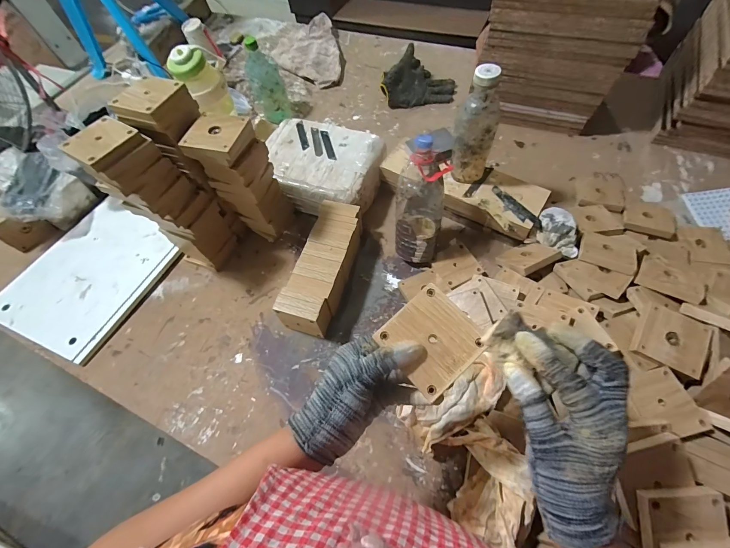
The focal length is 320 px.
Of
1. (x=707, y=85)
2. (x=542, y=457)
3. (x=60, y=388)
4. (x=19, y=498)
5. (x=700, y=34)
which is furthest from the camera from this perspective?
(x=60, y=388)

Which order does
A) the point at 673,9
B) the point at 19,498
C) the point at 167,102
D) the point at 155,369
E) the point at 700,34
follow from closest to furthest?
the point at 167,102 < the point at 155,369 < the point at 700,34 < the point at 673,9 < the point at 19,498

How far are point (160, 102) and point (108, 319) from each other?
0.429 meters

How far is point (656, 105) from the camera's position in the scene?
2.745ft

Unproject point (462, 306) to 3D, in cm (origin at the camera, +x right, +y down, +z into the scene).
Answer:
(16.5, 5.6, 54.9)

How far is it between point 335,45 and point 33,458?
192.9 cm

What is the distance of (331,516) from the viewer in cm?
20.7

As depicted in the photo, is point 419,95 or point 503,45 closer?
point 503,45

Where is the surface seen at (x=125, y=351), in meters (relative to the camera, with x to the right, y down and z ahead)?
(-0.445, 0.144, 0.603)

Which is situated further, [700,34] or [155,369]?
[700,34]

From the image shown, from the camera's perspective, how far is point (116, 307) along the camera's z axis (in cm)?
65.0

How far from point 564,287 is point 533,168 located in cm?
34.6

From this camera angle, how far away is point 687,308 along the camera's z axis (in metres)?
0.497

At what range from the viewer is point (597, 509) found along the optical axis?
242 mm

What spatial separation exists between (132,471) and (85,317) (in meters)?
0.999

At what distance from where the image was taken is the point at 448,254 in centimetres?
66.9

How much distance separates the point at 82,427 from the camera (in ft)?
4.453

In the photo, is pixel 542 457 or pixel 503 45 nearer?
pixel 542 457

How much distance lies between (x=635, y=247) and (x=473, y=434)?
1.541 ft

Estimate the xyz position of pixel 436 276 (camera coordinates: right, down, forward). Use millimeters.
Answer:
(140, 5, 637)

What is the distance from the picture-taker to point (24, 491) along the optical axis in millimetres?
1238

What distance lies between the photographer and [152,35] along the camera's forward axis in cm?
108.9

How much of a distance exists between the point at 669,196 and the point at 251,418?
3.158 ft
